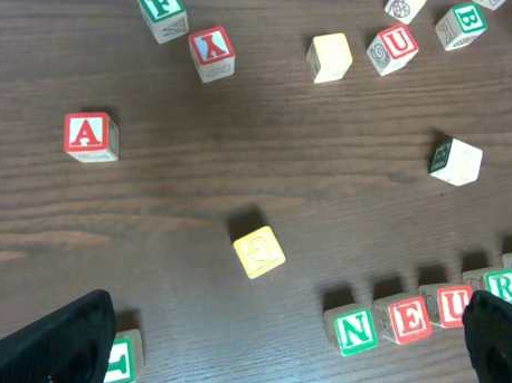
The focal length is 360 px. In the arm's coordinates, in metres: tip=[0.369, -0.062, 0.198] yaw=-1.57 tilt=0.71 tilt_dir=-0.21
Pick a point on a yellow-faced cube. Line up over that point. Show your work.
Yellow-faced cube: pixel (259, 254)
Spot straight below the gripper: (238, 284)
Error right in the picture ≈ 0.013 m
Error up in the picture ≈ 0.024 m
Picture right, in the arm's axes = (cos(yaw), sin(yaw)) = (cos(-1.57), sin(-1.57)) = (0.001, -1.000)
Picture up, in the arm's axes = (-sin(yaw), cos(yaw)) = (1.000, 0.001)
Move = error right × picture right + error up × picture up = 0.013 × (0.001, -1.000) + 0.024 × (1.000, 0.001) = (0.024, -0.013) m
New position = tip + move = (0.369, -0.062) + (0.024, -0.013) = (0.393, -0.075) m
Distance to move = √(0.024² + (-0.013)²) = 0.027 m
Already lined up (within 0.02 m)? 0.027 ≥ 0.02, so no
